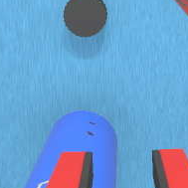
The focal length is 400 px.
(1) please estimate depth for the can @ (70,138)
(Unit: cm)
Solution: 25.8 cm
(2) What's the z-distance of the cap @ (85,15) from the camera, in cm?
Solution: 27.9 cm
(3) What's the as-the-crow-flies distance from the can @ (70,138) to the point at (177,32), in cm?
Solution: 11.3 cm
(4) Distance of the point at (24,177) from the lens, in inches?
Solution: 13.2 in
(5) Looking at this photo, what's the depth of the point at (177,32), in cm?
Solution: 29.5 cm
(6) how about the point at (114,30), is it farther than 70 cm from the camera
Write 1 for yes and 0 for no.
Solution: 0
